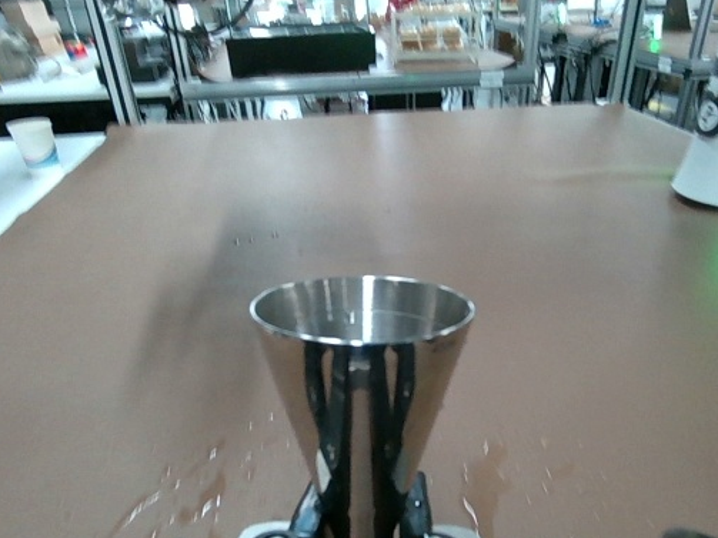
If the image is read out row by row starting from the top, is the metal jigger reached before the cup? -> no
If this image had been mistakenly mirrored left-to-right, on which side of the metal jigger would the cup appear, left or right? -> right
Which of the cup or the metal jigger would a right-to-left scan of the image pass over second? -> the cup
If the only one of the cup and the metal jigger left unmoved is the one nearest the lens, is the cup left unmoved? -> no
